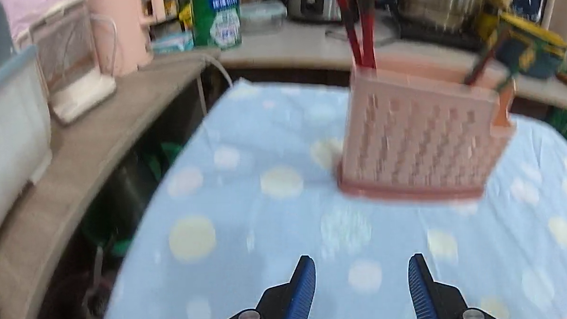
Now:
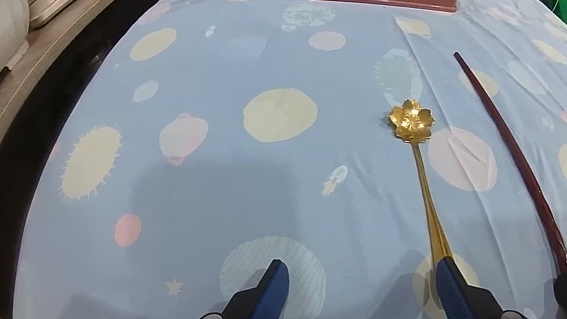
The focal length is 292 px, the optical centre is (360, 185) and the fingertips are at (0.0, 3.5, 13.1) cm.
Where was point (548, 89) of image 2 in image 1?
[554, 295]
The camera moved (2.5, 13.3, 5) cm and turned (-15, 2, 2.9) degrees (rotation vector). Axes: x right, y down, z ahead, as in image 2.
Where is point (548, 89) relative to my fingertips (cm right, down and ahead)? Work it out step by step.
In image 1: (554, 295)
Lens distortion: too large to triangulate
Depth ≈ 22.8 cm
Right of the camera ≈ 18.2 cm
Down from the camera ≈ -9.3 cm
From the fingertips = (right, down, depth) - fingertips = (18.2, -9.3, 22.8) - (0.0, 3.5, 13.1) = (18.2, -12.8, 9.7) cm
Between the fingers? no
